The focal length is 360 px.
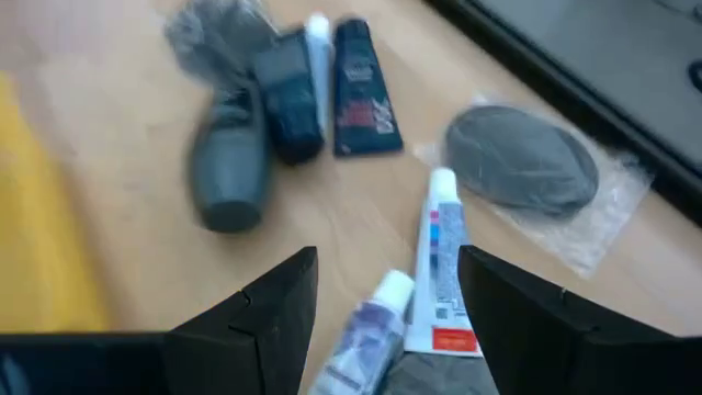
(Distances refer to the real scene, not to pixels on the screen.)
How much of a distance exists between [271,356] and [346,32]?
0.239 metres

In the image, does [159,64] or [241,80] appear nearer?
[241,80]

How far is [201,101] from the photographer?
9.81 inches

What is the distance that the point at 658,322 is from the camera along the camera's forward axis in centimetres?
18.8

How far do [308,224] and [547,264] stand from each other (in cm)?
13.9

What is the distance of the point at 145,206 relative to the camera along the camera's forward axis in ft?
0.680

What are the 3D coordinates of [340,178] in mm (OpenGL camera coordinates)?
(-7, 13, -223)

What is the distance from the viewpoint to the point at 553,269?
0.655 ft

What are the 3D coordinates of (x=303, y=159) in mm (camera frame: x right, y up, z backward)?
(-31, 25, -222)

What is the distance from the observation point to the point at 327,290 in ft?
0.618

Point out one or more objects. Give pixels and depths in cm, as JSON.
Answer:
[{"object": "dark tube", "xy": [362, 99], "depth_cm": 23.9}, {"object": "grey bottle", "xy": [229, 165], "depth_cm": 17.6}, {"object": "small pale bottle", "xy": [368, 328], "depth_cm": 16.4}, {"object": "round grey packet", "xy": [527, 159], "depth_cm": 22.3}, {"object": "white tube", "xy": [441, 263], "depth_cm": 18.4}]

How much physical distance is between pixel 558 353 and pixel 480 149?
0.599ft

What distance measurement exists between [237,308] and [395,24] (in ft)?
0.976

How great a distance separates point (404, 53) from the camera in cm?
28.5

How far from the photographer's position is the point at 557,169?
0.723ft

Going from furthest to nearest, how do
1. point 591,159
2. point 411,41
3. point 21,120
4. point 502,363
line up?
point 411,41 > point 591,159 > point 21,120 > point 502,363

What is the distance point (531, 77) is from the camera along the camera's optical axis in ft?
0.880

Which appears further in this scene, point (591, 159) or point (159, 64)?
point (159, 64)
